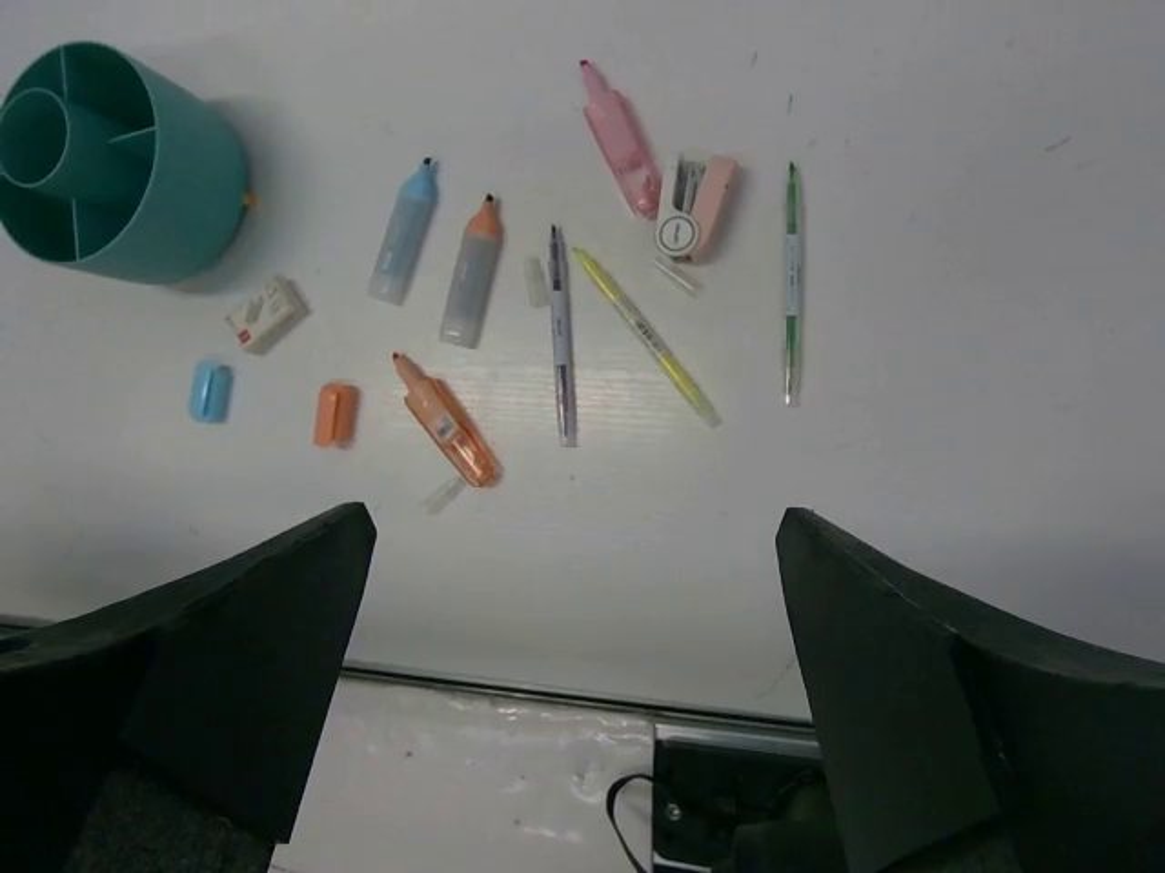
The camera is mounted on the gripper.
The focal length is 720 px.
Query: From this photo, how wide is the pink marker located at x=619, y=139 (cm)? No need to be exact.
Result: Looks like 3 centimetres.
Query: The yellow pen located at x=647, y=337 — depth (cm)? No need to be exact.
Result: Its depth is about 45 centimetres.
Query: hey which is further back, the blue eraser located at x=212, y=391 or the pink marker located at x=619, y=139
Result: The more distant is the blue eraser.
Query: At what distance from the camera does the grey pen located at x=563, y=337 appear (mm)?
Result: The depth is 464 millimetres.
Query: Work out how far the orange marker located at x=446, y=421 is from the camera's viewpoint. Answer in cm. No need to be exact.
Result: I'd say 47 centimetres.
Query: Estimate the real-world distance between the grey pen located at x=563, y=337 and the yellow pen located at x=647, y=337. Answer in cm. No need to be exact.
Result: Around 6 centimetres, point to point.
